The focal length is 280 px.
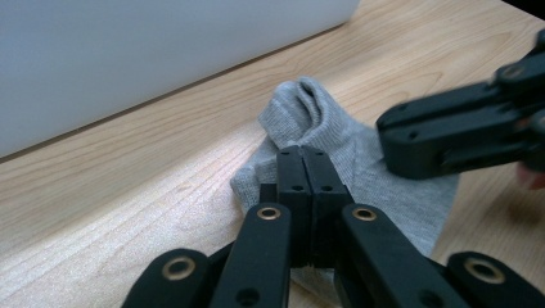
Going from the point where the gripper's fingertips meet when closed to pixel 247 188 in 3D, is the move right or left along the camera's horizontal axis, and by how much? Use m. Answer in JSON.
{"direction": "left", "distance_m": 0.019}

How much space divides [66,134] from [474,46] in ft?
1.062

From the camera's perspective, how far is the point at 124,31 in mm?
112

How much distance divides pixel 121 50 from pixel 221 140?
59 mm

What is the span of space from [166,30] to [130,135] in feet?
0.173

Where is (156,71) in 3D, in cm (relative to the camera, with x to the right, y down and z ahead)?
(-5.7, -4.1, 13.7)

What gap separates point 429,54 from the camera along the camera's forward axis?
0.765ft

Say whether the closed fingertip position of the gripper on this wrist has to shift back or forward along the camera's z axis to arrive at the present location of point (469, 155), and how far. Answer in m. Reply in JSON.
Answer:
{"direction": "back", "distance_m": 0.021}

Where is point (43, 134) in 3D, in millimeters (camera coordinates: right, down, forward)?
(-99, -9, 120)

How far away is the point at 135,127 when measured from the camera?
0.140m

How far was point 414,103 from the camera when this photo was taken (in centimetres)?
10.8

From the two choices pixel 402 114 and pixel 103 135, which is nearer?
pixel 402 114

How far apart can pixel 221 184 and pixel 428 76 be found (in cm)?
18.1

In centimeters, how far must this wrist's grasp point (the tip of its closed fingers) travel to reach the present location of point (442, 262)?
7.2

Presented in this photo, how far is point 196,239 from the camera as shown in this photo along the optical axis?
0.112m

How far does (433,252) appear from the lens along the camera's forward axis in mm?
120

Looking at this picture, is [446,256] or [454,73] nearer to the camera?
[446,256]

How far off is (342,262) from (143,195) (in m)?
0.092

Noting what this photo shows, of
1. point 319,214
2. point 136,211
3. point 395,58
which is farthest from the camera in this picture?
point 395,58

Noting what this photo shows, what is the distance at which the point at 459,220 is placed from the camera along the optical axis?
0.138 meters

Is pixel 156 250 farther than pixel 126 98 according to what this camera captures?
No

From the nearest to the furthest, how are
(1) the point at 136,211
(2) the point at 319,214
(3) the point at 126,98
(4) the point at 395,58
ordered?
(2) the point at 319,214
(1) the point at 136,211
(3) the point at 126,98
(4) the point at 395,58

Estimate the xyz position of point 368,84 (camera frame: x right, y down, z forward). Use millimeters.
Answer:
(66, -49, 193)

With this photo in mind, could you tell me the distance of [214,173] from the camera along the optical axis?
131 millimetres

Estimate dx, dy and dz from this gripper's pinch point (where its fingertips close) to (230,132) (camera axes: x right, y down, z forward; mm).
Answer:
(-32, -19, 34)

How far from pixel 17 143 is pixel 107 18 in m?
0.065

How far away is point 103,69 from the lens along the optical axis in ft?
0.387
